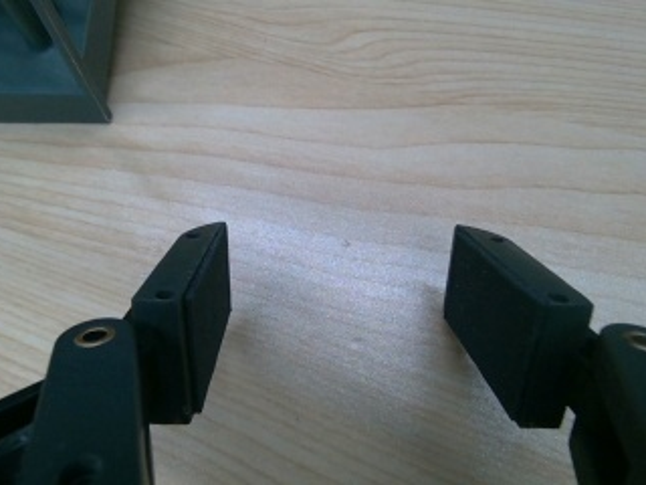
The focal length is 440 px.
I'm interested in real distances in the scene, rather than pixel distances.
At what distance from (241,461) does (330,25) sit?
5.84 inches

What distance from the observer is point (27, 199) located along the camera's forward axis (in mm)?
130

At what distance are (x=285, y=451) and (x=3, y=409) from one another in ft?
0.189

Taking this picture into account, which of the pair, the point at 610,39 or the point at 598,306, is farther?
the point at 610,39

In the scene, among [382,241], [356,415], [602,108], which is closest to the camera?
[356,415]

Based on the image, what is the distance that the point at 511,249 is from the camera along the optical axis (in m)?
0.084

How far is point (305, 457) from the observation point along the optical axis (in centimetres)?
9.8

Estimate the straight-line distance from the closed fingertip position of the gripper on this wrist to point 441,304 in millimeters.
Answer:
28

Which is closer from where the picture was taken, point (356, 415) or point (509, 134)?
point (356, 415)

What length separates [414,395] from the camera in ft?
0.341

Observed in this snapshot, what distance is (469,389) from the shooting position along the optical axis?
104mm

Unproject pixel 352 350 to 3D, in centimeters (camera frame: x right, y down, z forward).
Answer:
(0.7, 2.7, 10.9)

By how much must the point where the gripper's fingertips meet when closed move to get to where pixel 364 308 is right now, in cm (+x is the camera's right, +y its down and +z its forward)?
(0.7, 1.0, 0.1)

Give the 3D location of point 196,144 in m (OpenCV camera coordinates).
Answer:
(-0.040, -0.031, 0.139)

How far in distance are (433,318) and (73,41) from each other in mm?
134

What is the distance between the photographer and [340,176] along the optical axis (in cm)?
13.2

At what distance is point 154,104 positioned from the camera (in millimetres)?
147

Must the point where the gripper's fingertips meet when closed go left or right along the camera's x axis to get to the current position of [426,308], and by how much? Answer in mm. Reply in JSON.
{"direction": "right", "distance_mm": 23}

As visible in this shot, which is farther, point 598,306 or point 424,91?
point 424,91

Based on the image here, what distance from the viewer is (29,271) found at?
119 millimetres

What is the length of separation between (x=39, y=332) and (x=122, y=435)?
0.081 m

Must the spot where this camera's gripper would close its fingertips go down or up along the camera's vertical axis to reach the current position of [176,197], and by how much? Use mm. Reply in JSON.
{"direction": "up", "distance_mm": 20}

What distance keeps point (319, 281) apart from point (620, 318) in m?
0.075

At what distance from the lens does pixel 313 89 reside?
0.149 meters

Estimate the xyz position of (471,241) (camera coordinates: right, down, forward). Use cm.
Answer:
(2.9, 0.0, 8.8)

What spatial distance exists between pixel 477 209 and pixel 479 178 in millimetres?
11

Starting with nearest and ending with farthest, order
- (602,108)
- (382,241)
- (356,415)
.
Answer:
(356,415), (382,241), (602,108)
